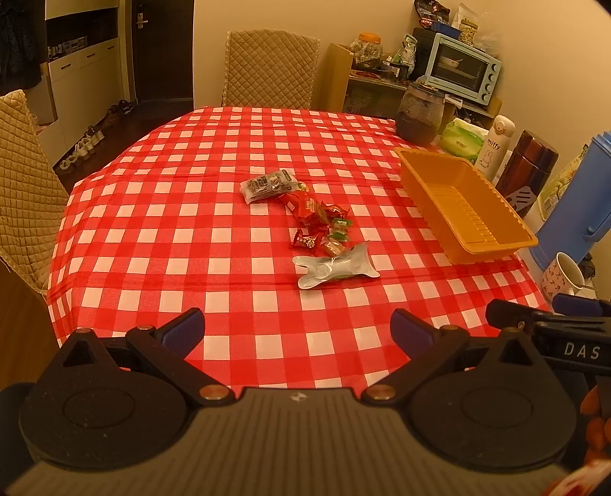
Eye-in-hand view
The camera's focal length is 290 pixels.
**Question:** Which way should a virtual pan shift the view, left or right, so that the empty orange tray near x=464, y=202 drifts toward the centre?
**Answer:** right

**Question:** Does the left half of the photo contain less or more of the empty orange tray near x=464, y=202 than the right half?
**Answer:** less

